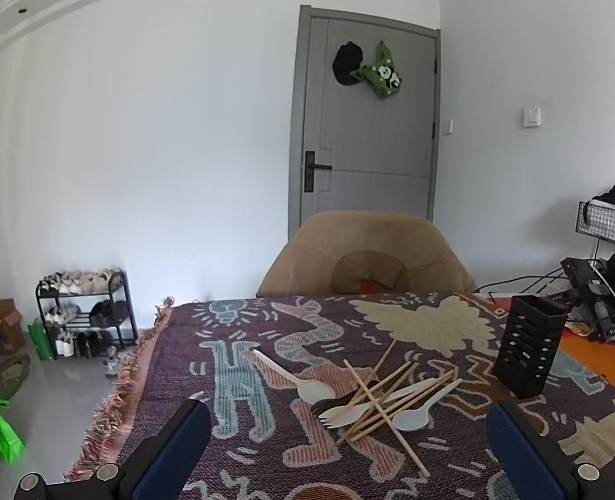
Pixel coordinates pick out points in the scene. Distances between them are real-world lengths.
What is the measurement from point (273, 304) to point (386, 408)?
36.2 centimetres

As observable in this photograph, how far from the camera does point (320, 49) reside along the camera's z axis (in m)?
1.655

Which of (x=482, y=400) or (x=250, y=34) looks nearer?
(x=482, y=400)

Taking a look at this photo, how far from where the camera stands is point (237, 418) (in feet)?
1.068

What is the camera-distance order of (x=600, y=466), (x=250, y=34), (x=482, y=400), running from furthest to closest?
(x=250, y=34)
(x=482, y=400)
(x=600, y=466)

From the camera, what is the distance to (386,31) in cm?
165.6

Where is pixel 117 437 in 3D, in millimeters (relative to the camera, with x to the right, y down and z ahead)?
(-220, 192, 276)

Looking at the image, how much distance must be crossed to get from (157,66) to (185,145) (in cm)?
55.3

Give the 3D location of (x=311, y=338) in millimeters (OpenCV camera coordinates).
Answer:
(6, 142, 515)

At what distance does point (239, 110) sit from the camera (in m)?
1.696

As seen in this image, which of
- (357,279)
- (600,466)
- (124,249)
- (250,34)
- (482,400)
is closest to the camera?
(600,466)

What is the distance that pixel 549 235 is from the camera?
3.207 feet

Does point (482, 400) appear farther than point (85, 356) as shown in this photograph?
No

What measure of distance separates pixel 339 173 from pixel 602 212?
140.3 cm

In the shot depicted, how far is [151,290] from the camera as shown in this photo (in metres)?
1.863

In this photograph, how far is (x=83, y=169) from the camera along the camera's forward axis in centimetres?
162.6

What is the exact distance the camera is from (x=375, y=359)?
1.482ft

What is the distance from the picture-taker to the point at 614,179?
2.187ft

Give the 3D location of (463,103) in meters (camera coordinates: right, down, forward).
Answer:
(0.811, -0.841, 1.530)

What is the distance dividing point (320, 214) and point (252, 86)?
1.158 meters

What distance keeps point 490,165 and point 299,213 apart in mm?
1055

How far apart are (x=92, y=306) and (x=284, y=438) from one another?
195.5 cm

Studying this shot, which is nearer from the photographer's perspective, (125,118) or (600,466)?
(600,466)
